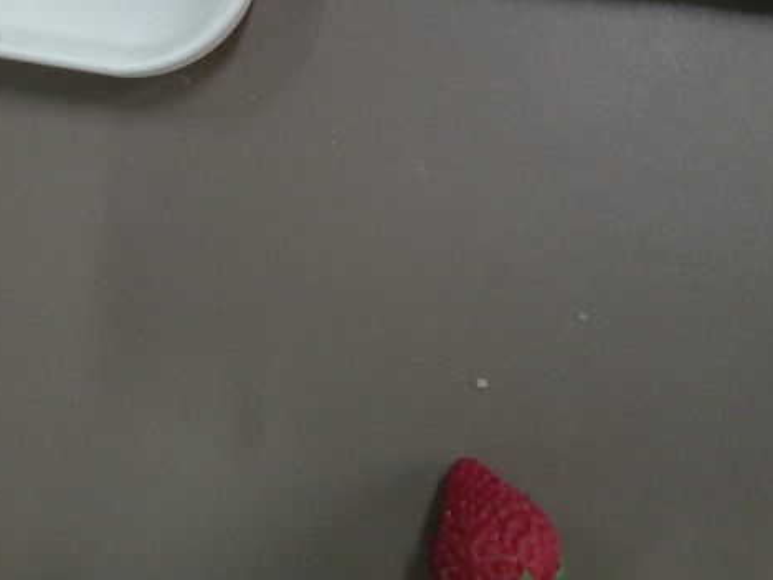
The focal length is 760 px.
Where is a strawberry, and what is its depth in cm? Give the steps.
Location: (494, 534)
Opposite edges: (441, 518), (547, 518)
Span in pixels = 547 - 441 = 106 px
Physical span ≈ 2.4 cm
Distance = focal length × physical span / span in pixels = 760 × 2.4 / 106 = 17.2 cm
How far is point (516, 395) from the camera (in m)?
0.199
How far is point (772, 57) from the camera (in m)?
0.210
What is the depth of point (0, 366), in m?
0.207
